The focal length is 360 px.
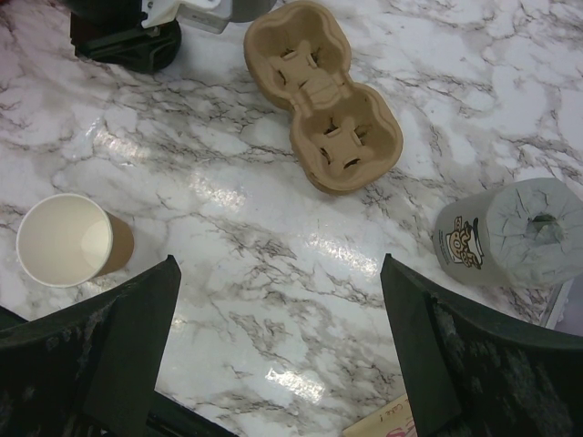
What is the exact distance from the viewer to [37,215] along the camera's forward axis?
0.339 meters

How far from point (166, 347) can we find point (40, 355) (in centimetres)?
37.3

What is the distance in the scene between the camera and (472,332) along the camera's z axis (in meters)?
0.075

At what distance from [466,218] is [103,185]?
0.412m

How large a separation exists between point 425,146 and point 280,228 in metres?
0.210

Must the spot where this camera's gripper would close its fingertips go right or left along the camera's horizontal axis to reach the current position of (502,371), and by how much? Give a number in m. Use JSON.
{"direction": "right", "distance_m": 0.044}

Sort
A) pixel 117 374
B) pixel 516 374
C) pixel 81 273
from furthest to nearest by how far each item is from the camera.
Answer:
pixel 81 273 > pixel 117 374 > pixel 516 374

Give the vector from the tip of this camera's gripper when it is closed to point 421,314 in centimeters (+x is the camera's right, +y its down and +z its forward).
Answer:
(4.3, 0.8, -4.5)

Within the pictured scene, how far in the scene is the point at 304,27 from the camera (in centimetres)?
40.9

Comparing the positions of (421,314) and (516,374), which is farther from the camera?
(421,314)

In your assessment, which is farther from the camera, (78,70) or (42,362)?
(78,70)

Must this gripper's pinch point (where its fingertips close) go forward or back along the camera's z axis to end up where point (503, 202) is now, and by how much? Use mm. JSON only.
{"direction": "forward", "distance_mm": 174}

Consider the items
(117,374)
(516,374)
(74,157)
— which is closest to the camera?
(516,374)

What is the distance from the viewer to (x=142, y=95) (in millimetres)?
443

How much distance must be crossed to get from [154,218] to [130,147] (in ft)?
0.310

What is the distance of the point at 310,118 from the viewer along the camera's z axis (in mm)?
385

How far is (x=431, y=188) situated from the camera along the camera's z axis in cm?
44.2

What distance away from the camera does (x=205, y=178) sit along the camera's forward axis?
434mm

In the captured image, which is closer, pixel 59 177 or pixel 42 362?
pixel 42 362

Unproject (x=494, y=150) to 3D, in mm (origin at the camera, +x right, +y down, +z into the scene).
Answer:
(254, -89, 451)

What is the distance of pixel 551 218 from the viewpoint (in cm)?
32.7

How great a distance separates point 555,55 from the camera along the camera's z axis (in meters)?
0.470

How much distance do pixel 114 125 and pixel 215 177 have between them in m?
0.142

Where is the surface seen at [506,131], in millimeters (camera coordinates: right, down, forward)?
(273, -114, 454)

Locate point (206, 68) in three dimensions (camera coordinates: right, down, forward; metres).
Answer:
(-0.111, -0.192, 0.451)

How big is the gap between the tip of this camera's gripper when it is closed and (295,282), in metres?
0.279

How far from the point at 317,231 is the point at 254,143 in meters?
0.133
